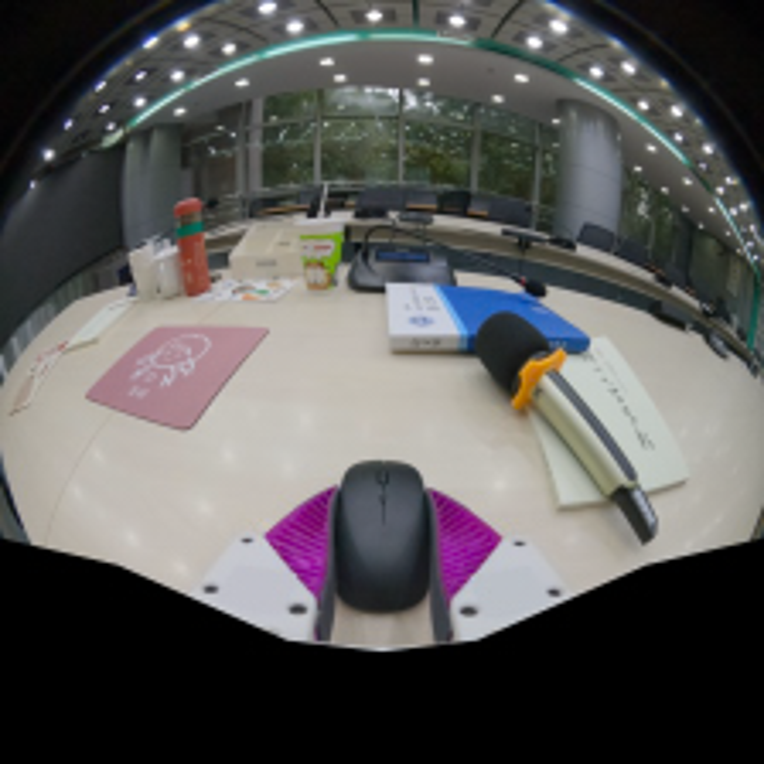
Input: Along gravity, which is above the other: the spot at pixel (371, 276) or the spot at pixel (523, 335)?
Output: The spot at pixel (523, 335).
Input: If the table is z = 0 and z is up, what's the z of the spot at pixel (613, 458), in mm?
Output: 42mm.
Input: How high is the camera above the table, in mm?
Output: 189mm.
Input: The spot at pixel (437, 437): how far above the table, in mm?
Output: 0mm.
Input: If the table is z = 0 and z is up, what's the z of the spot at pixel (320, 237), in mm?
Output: 109mm.
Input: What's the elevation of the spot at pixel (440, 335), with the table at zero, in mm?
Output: 26mm.
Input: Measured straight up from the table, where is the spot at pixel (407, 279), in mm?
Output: 25mm.
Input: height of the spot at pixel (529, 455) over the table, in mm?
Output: 0mm.
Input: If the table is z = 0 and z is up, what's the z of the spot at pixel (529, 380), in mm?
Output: 46mm.
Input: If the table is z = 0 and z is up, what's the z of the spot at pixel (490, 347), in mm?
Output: 49mm.
